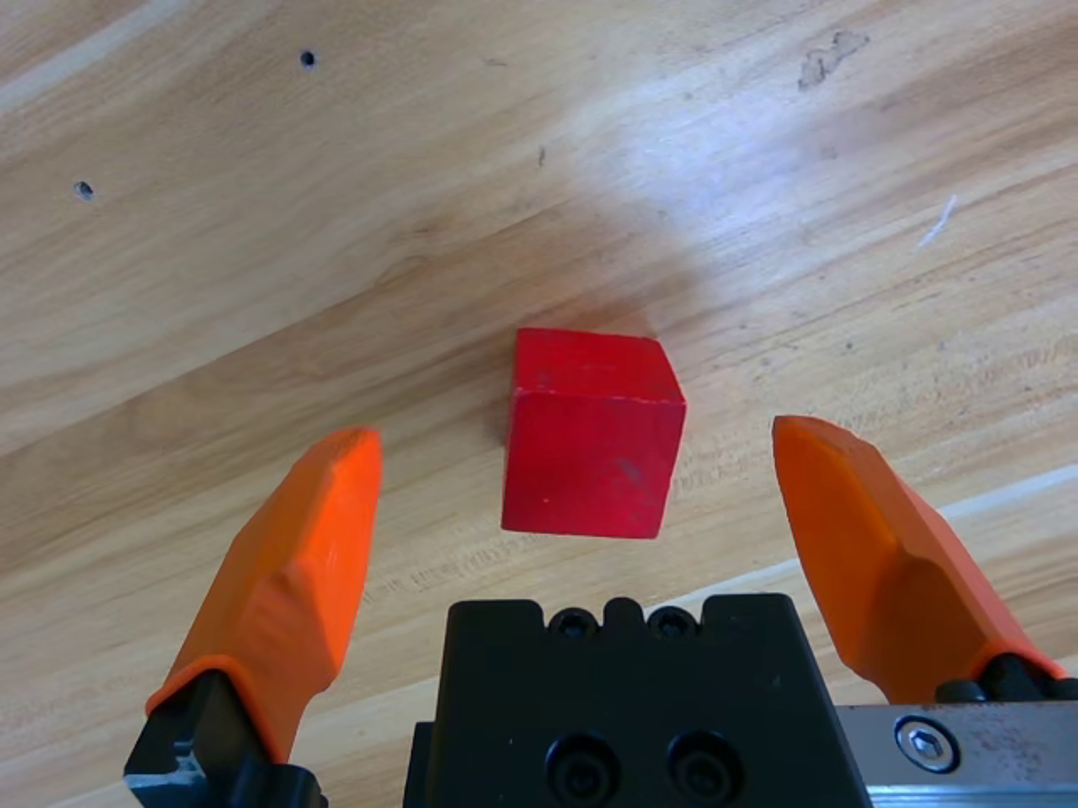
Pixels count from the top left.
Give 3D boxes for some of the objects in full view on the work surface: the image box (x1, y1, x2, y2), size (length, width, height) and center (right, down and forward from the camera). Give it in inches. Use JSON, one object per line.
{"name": "red cube", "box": [502, 328, 686, 539], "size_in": [1.5, 1.5, 1.7], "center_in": [0.4, 0.2, 6.8]}

